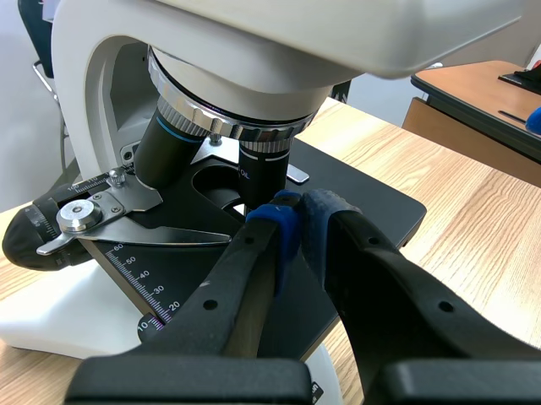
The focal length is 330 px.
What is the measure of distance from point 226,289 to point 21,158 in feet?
4.836

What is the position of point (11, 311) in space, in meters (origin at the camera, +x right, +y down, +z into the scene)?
(-0.206, 0.082, 0.259)

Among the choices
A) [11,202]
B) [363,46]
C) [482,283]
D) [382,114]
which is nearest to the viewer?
[363,46]

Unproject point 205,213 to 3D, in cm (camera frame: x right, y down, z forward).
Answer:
(-3.3, 0.3, 16.1)

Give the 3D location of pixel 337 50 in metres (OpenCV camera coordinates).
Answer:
(0.013, -0.032, 0.067)

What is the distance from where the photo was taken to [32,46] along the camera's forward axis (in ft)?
3.627

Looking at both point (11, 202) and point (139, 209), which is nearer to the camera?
point (139, 209)

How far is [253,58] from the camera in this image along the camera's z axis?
0.088m

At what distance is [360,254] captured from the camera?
90 millimetres

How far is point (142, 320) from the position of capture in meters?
0.119

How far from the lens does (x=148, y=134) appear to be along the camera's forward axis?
14.4 centimetres

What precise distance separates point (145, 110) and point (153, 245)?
0.100 meters

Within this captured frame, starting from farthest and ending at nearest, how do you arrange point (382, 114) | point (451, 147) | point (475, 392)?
point (382, 114)
point (451, 147)
point (475, 392)

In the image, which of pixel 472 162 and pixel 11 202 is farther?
pixel 11 202

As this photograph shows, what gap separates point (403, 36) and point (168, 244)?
11.8cm

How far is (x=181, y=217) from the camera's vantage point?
0.158 metres

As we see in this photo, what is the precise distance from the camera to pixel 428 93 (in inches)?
34.12

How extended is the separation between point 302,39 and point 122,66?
139 millimetres

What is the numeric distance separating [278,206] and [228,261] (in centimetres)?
3.7

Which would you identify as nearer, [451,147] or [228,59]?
[228,59]

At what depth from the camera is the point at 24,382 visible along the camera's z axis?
265mm

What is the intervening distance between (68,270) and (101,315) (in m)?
0.056

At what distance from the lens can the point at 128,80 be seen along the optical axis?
182 mm
